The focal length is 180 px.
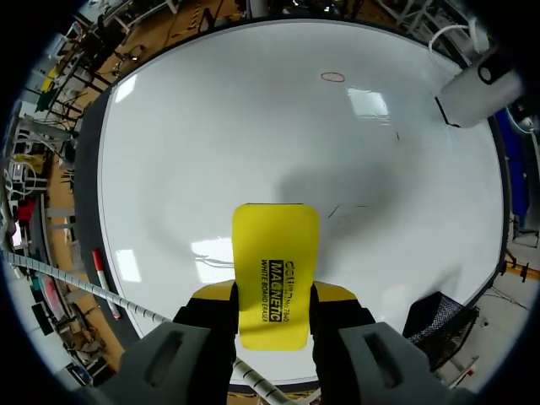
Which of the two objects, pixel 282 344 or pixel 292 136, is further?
pixel 292 136

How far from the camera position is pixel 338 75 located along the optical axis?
0.169m

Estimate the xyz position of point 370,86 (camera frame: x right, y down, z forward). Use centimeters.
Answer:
(12.5, -15.6, 16.7)

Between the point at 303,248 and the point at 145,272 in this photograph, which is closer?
the point at 303,248

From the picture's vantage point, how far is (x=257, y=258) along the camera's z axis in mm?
92

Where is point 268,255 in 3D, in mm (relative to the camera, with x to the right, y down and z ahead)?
(-3, 26, 91)

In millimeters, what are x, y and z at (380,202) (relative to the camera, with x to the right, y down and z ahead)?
(115, -5, 170)

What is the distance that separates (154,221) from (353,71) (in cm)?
31.9

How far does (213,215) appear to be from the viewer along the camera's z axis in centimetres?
17.8

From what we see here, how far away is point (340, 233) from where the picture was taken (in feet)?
0.565

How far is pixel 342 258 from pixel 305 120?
152 mm

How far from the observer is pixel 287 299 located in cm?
9.2

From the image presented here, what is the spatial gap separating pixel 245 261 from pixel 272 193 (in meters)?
0.094

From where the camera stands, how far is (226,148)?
0.579 ft

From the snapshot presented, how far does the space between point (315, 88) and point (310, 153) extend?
8.6 cm

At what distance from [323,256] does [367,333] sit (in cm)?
12.6

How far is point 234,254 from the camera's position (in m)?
0.093

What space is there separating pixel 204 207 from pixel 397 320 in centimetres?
30.0

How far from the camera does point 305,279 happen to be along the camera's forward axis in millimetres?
91

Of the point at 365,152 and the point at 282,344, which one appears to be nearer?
the point at 282,344

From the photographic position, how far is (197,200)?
179mm
